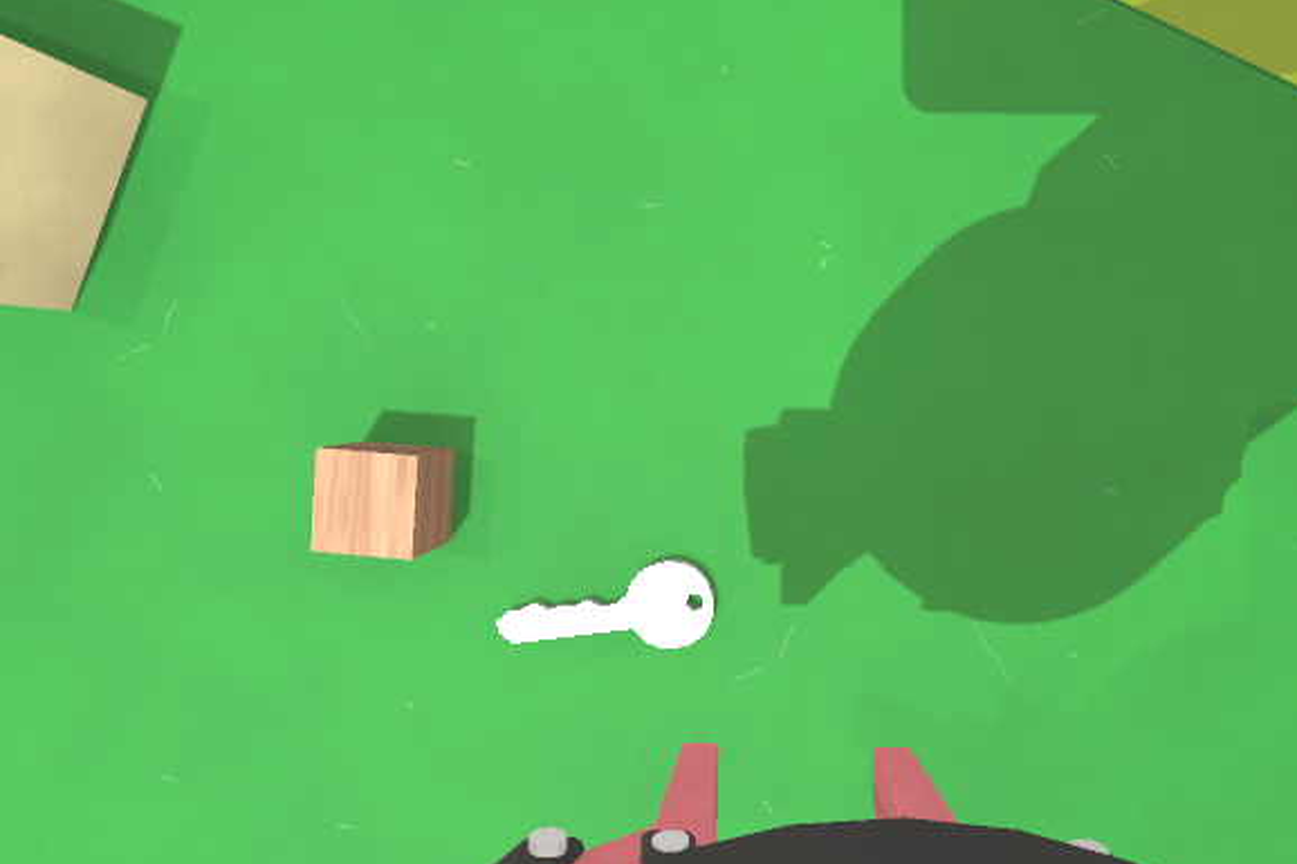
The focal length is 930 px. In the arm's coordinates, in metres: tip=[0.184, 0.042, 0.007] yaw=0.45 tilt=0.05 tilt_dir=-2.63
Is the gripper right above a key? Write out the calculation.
Key: pixel (640, 611)
Spot straight below the gripper: (792, 665)
Gap right in the image ≈ -0.035 m
Gap up in the image ≈ 0.012 m
Image right, in the arm's axes = (cos(yaw), sin(yaw)) = (cos(0.45), sin(0.45)) = (0.900, 0.435)
Image up, in the arm's axes = (-sin(yaw), cos(yaw)) = (-0.435, 0.900)
Move = gap right × image right + gap up × image up = -0.035 × (0.900, 0.435) + 0.012 × (-0.435, 0.900) = (-0.037, -0.004) m
Goal = tip + move = (0.184, 0.042) + (-0.037, -0.004) = (0.147, 0.038) m
Distance to move = √((-0.037)² + (-0.004)²) = 0.037 m
Lined up (within 0.02 m)? 0.037 ≥ 0.02, so no
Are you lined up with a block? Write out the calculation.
Block: pixel (382, 499)
Spot straight below the gripper: (792, 665)
Gap right in the image ≈ -0.086 m
Gap up in the image ≈ 0.040 m
Image right, in the arm's axes = (cos(yaw), sin(yaw)) = (cos(0.45), sin(0.45)) = (0.900, 0.435)
Image up, in the arm's axes = (-sin(yaw), cos(yaw)) = (-0.435, 0.900)
Move = gap right × image right + gap up × image up = -0.086 × (0.900, 0.435) + 0.040 × (-0.435, 0.900) = (-0.095, -0.001) m
Goal = tip + move = (0.184, 0.042) + (-0.095, -0.001) = (0.089, 0.041) m
Distance to move = √((-0.095)² + (-0.001)²) = 0.095 m
Lined up (within 0.02 m)? 0.095 ≥ 0.02, so no
